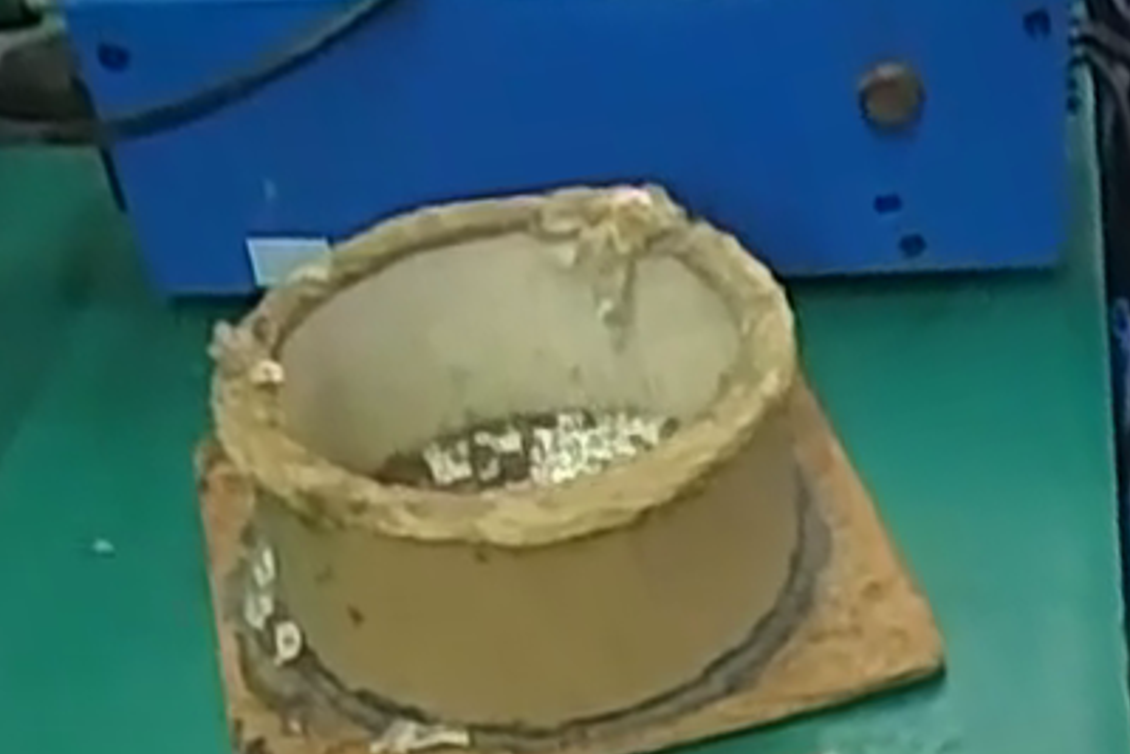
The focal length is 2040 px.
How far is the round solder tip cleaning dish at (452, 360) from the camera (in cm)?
32.7
